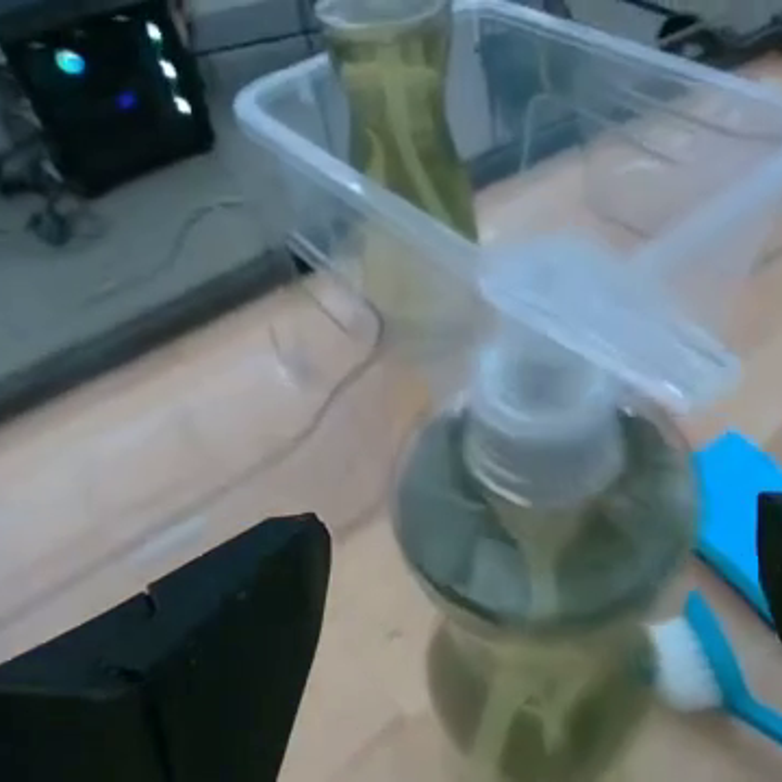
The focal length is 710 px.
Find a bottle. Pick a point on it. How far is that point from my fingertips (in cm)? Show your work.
Where the fingertips would meet: pixel (533, 521), depth ≈ 11.0 cm
Bottle: pixel (546, 509), depth ≈ 13.2 cm
Forward = object depth - fingertip depth = 13.2 - 11.0 = 2.2 cm
Right of the fingertips ≈ 0.4 cm
Down from the fingertips ≈ 0.2 cm
Distance = √(forward² + right² + down²) = √(2.2² + 0.4² + 0.2²) = 2.2 cm
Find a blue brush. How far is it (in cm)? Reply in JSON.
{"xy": [702, 683], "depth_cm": 27.7}
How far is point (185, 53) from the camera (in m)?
2.323
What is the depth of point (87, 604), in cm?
34.7
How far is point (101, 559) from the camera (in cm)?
36.5
